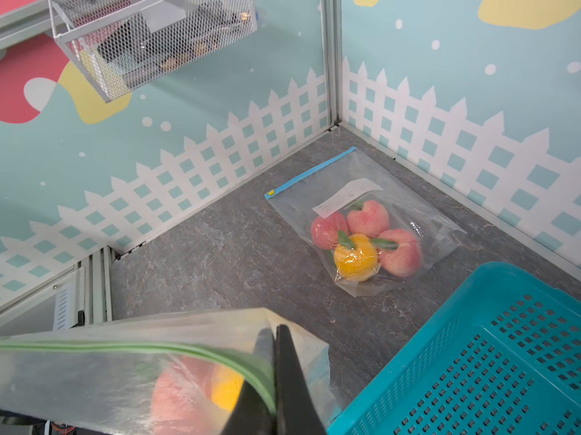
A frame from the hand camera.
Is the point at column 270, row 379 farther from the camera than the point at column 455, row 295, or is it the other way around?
The point at column 455, row 295
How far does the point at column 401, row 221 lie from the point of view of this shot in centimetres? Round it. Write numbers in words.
Forty-two centimetres
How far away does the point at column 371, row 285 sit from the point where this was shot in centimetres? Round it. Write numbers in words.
Forty centimetres
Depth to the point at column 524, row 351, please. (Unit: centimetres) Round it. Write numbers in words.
Thirty-five centimetres
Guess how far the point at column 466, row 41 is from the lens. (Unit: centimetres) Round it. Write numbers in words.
Forty centimetres
